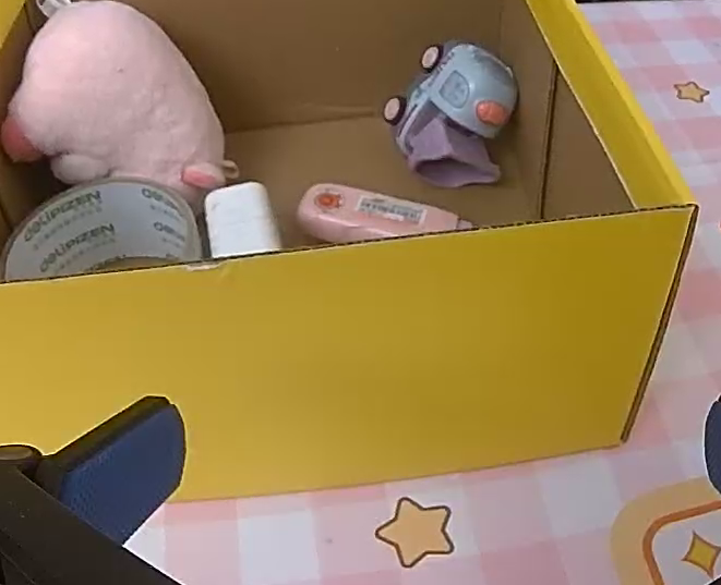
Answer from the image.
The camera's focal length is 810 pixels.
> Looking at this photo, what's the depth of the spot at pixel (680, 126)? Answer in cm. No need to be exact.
It's 40 centimetres away.
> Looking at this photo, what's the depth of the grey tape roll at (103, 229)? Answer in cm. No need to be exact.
It's 34 centimetres away.
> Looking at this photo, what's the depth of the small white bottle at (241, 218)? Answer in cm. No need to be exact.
It's 31 centimetres away.
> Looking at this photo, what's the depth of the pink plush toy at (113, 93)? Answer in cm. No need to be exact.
It's 31 centimetres away.
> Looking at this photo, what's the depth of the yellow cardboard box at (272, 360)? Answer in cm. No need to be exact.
It's 22 centimetres away.
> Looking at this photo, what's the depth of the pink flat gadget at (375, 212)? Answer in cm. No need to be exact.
It's 34 centimetres away.
